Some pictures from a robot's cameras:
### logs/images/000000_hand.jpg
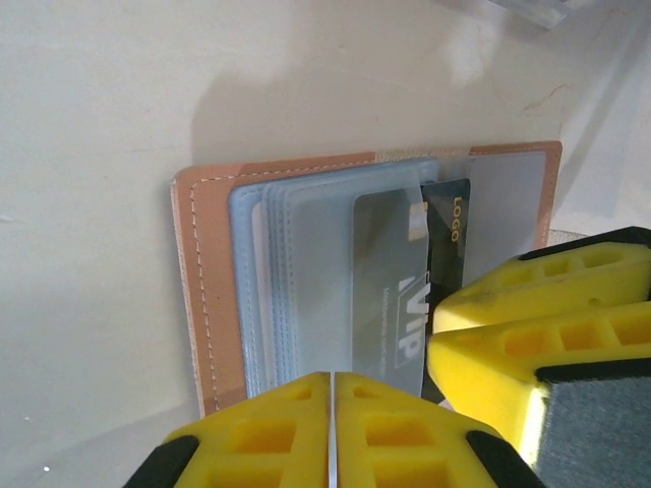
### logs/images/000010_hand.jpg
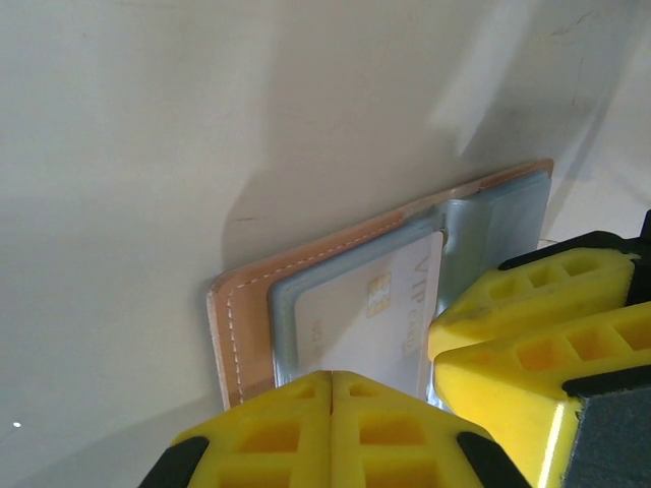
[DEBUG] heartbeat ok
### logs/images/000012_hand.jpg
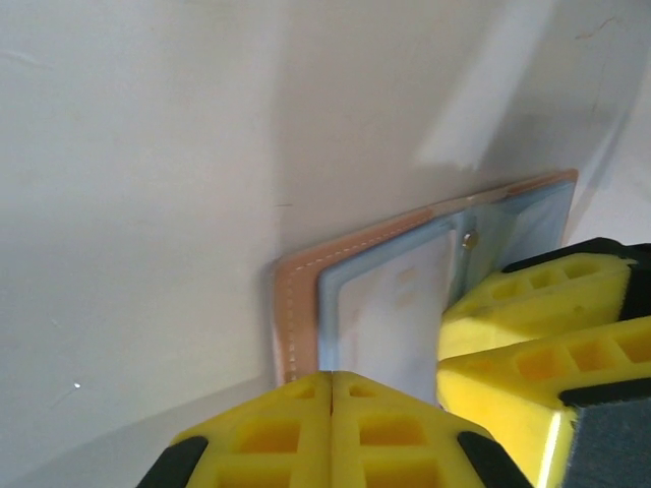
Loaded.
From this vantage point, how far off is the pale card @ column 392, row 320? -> Approximately 4.7 in
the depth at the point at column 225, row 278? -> Approximately 3.3 in
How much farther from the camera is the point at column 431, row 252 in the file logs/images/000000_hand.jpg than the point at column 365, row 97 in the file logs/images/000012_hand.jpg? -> 1.3 in
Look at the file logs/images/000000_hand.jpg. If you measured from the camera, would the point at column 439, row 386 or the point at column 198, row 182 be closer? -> The point at column 198, row 182
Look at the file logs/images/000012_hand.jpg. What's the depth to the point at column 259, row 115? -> Approximately 3.1 in
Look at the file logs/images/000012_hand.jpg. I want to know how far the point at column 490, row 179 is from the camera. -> Approximately 5.5 in
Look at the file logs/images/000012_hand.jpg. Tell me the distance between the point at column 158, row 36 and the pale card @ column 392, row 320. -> Approximately 3.6 in
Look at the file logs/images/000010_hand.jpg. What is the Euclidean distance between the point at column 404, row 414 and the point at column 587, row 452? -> Approximately 2.1 in
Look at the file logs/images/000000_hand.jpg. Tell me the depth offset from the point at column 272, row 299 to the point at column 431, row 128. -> Approximately 1.4 in
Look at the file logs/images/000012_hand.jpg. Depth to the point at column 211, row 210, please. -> Approximately 3.0 in
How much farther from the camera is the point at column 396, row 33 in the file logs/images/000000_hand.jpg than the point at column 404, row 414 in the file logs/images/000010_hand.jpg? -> 1.7 in
